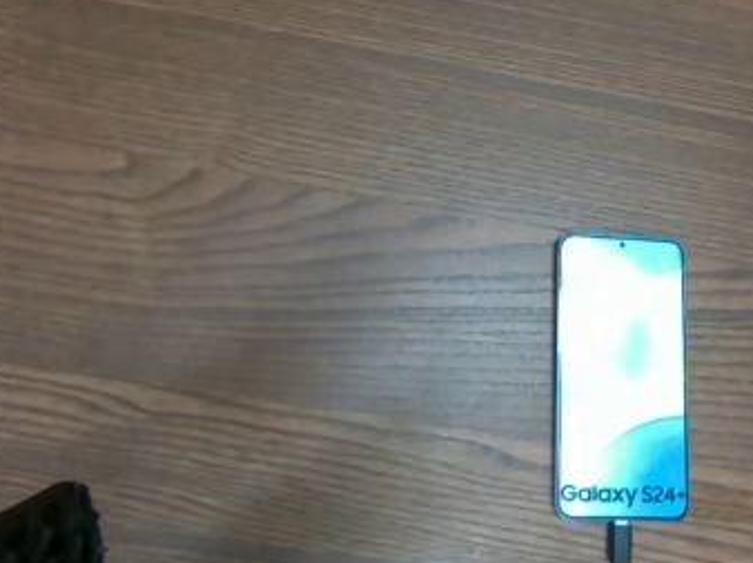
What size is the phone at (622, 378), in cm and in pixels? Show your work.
Physical span ≈ 15.6 cm
Edge pixels: (622, 236), (622, 519)
Apparent span = 519 − 236 = 283 px
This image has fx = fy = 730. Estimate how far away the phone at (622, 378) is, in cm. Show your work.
Depth = focal length × physical span ÷ apparent span = 730 × 15.6 ÷ 283 = 40.2 cm
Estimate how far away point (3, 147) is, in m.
0.389
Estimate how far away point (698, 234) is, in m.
0.433
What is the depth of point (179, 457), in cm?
37.5
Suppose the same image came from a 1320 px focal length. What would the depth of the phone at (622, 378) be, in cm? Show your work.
Depth = focal length × physical span ÷ apparent span = 1320 × 15.6 ÷ 283 = 72.8 cm
